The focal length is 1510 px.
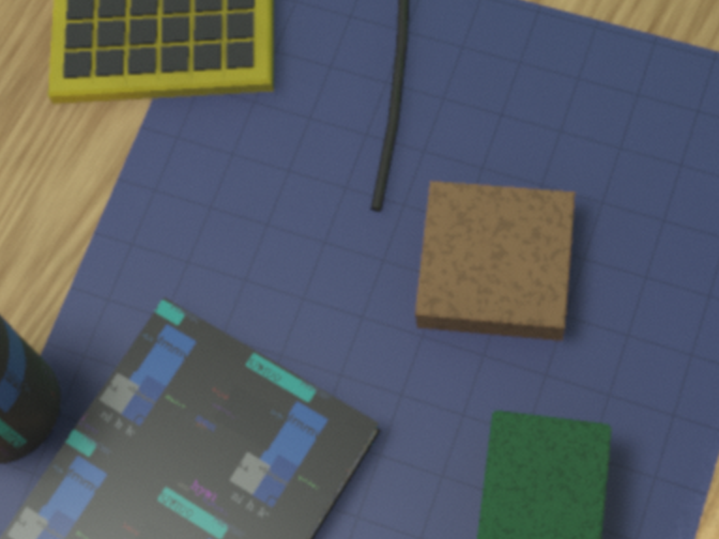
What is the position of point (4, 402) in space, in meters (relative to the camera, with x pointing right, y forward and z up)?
(-0.173, 0.735, -0.065)

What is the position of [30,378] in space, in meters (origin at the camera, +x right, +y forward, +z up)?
(-0.166, 0.758, -0.055)

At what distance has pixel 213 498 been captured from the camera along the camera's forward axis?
77.4 cm

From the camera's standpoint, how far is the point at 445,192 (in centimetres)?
81.3

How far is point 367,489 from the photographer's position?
78.6 centimetres

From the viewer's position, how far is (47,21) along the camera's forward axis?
0.899 m

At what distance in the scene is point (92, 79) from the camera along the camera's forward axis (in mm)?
866

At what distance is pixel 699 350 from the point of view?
796mm

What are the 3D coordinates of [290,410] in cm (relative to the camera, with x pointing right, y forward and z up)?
(-3.6, 78.6, -7.3)

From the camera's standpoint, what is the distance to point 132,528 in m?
0.772

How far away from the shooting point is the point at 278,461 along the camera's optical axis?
77.7 cm

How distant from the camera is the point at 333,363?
2.659 ft
